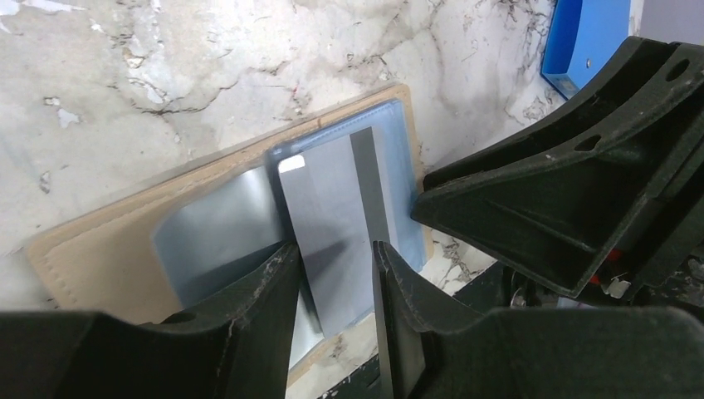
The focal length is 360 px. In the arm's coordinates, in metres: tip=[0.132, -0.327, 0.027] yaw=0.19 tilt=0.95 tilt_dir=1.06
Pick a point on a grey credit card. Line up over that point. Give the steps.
Grey credit card: pixel (328, 199)
Spot straight below the gripper: (328, 245)
Error right in the picture ≈ 0.000 m
Error up in the picture ≈ 0.020 m
Picture right, in the arm's axes = (cos(yaw), sin(yaw)) = (cos(0.19), sin(0.19)) = (0.982, 0.189)
Picture up, in the arm's axes = (-sin(yaw), cos(yaw)) = (-0.189, 0.982)
Move = error right × picture right + error up × picture up = 0.000 × (0.982, 0.189) + 0.020 × (-0.189, 0.982) = (-0.004, 0.020) m
Target = tip + move = (0.132, -0.327) + (-0.004, 0.020) = (0.128, -0.307) m
Length of the move = √((-0.004)² + 0.020²) = 0.02040 m
Lined up already (within 0.02 m)? 0.02040 ≥ 0.02, so no
